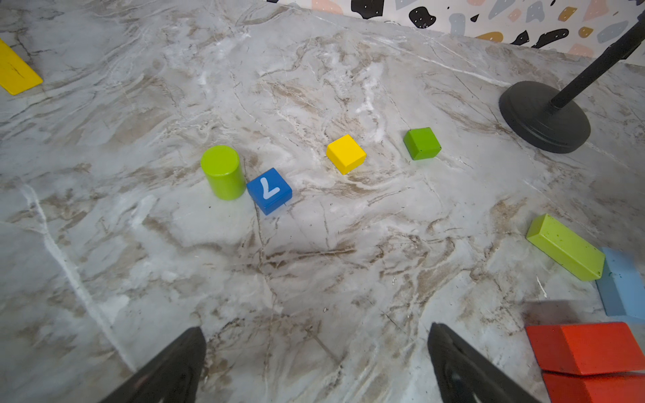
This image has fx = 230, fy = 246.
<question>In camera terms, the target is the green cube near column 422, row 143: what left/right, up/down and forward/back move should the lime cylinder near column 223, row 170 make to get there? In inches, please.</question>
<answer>right 7.5 inches, then up 1.6 inches, then forward 2.8 inches</answer>
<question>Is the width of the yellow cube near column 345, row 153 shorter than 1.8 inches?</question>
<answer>yes</answer>
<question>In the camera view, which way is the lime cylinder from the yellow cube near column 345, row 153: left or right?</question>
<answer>left</answer>
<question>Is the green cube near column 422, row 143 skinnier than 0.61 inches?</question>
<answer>no</answer>
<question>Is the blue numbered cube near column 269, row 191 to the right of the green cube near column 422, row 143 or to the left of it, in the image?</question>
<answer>left</answer>
